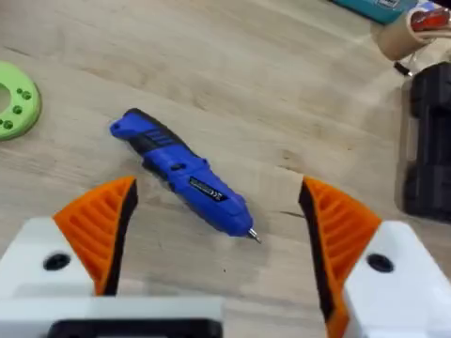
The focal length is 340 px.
would the screwdriver be more than 10 centimeters across
no
Give me a length estimate for the screwdriver.
22.3 centimeters
